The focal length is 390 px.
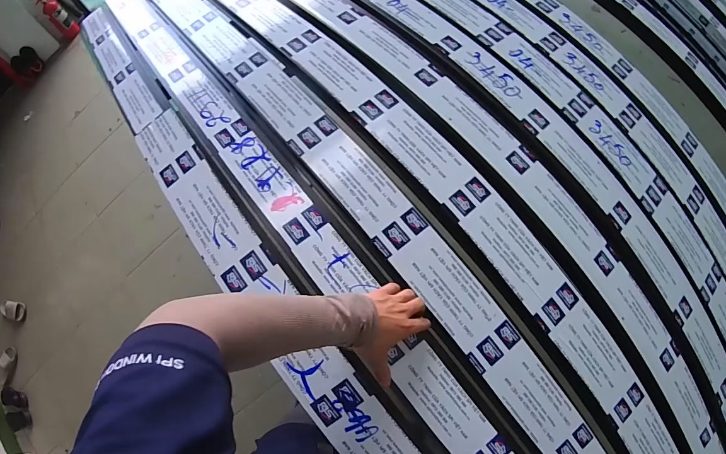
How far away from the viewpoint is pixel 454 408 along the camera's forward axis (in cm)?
56.1

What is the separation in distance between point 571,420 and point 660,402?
230 mm

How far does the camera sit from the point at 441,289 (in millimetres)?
620

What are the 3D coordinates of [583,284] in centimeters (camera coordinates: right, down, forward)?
(40.0, 9.6, 61.2)

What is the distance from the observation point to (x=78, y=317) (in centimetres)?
158.3

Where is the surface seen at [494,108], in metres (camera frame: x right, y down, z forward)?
(0.264, -0.237, 0.718)

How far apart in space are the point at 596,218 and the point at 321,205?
0.52 m

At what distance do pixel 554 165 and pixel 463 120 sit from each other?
19.9 cm

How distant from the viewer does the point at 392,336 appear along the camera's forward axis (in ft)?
1.75

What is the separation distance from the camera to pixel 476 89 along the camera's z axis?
73.4cm

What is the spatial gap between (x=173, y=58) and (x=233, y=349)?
80.1 cm

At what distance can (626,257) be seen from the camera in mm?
622

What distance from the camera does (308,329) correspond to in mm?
419

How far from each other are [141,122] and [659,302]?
117.1cm

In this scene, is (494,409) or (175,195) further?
(175,195)

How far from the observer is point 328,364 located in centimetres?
54.3

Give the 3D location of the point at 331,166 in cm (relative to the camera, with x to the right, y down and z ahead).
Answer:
(-5.6, -10.8, 69.0)

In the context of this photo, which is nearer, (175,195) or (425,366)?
(425,366)

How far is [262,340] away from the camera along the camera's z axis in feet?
1.18

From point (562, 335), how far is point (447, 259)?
247 millimetres
